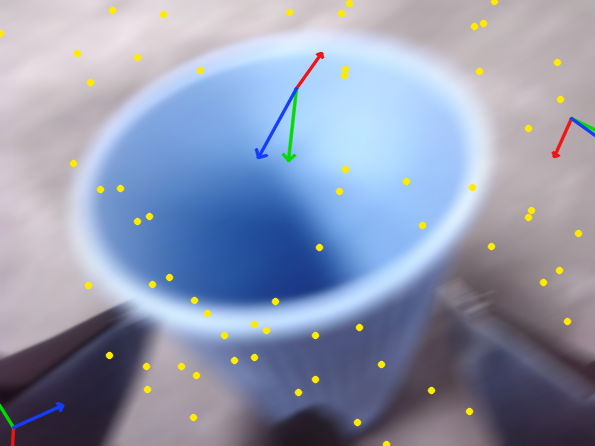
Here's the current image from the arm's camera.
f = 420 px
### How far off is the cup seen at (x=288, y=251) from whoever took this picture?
Approximately 6.1 inches

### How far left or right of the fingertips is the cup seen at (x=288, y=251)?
Left 0.2 inches

